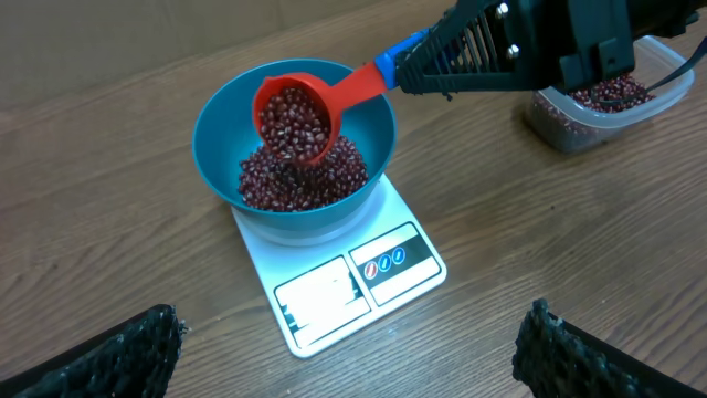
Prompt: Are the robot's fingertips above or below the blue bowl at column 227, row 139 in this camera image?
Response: below

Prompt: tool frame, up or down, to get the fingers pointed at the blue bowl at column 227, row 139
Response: down

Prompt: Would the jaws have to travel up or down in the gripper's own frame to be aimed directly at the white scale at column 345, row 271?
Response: down

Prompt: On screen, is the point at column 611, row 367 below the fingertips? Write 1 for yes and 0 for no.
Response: 1

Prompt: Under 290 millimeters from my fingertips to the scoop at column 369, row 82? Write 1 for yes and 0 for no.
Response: 1

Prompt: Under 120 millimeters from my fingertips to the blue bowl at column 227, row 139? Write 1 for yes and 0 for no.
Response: 0

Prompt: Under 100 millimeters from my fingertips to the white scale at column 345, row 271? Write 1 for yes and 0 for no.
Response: 0

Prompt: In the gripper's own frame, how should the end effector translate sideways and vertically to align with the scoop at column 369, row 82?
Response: 10 millimeters right, 39 millimeters up

